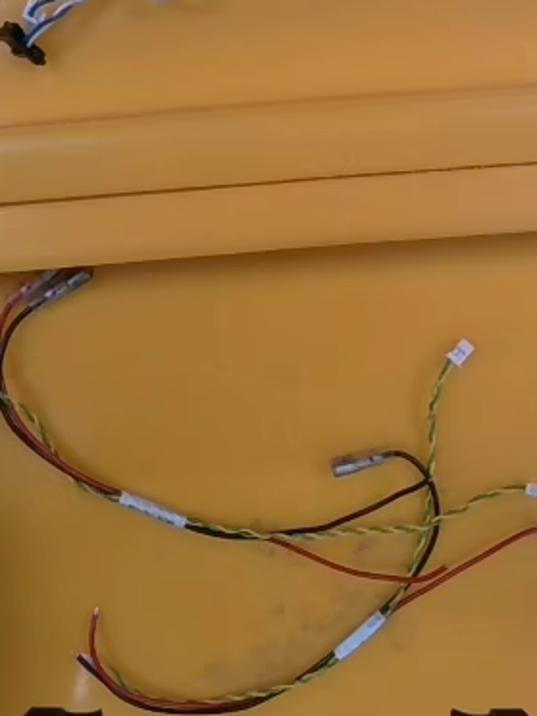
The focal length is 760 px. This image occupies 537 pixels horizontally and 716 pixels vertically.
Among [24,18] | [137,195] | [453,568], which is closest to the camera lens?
[137,195]

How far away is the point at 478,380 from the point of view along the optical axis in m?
0.250

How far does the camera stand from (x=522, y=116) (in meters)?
0.167

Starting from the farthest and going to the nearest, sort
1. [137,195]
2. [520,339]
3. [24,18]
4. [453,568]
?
[453,568]
[520,339]
[24,18]
[137,195]

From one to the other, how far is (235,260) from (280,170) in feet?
0.233

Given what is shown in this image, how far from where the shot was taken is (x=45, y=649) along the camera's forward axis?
28.0cm

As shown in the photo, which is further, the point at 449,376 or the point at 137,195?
the point at 449,376

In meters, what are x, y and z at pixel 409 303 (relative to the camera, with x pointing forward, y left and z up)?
(0.243, -0.045, 0.017)

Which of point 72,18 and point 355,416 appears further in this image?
point 355,416

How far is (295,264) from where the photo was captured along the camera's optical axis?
0.240m

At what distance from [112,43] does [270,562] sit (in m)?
0.177

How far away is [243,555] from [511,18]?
0.631 feet

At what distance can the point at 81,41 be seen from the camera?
8.74 inches

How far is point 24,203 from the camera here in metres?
0.174

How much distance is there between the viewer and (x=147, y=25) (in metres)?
0.221

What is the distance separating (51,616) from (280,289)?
0.479ft

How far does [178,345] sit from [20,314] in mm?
51

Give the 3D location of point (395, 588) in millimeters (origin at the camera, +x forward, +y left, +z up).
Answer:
(270, -45, -82)

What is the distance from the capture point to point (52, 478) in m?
0.260

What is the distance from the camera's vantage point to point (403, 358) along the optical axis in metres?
0.248

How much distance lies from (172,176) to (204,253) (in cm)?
1.9

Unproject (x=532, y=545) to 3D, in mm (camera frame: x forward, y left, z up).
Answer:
(266, -93, -66)

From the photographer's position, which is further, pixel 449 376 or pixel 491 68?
pixel 449 376
